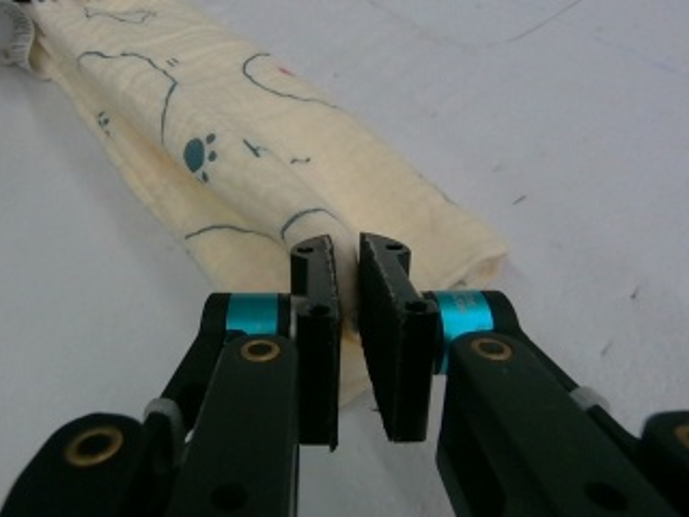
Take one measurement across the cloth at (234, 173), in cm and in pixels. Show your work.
Actual span ≈ 8.0 cm
Opposite edges: (183, 239), (306, 84)
Apparent span = √((306 − 183)² + (239 − 84)²) = 198 px
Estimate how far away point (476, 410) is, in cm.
6.1
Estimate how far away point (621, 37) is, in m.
0.175
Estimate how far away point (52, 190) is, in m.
0.211
